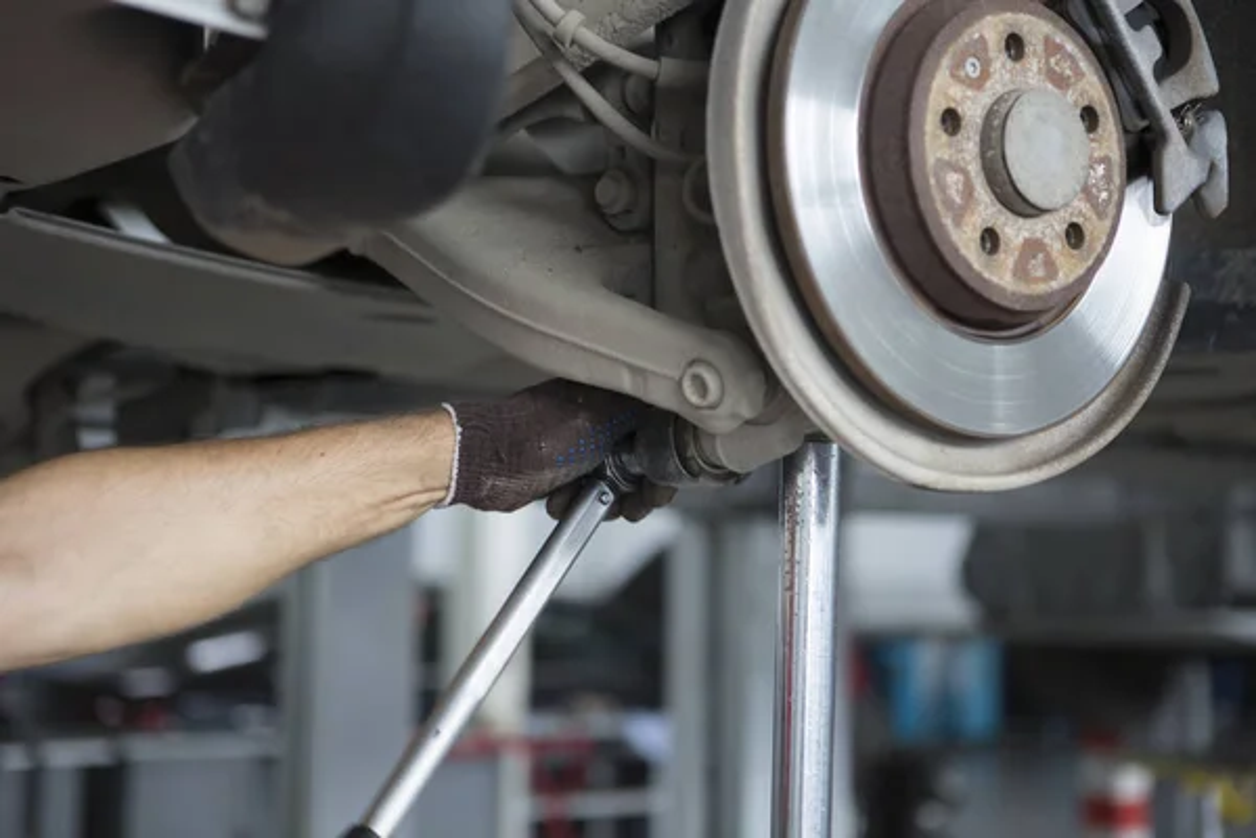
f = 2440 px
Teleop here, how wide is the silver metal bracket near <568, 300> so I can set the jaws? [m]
0.09 metres

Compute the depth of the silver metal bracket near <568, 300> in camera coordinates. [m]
1.39 metres

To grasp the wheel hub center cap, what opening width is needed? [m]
0.07 metres

